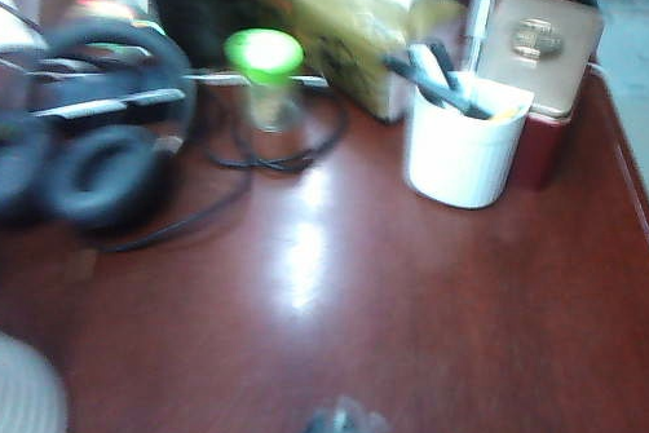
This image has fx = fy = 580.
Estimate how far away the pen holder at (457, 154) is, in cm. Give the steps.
Physical size ~ 10.3 cm
Opposite edges: (443, 201), (478, 80)
Size in the image = sqrt((478 - 443)**2 + (201 - 80)**2) = 126 px
Distance from the camera = focal length * physical size / size in the image = 580 * 10.3 / 126 = 47.4 cm
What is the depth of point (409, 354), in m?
0.417
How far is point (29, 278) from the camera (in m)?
0.441
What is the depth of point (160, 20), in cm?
52.5
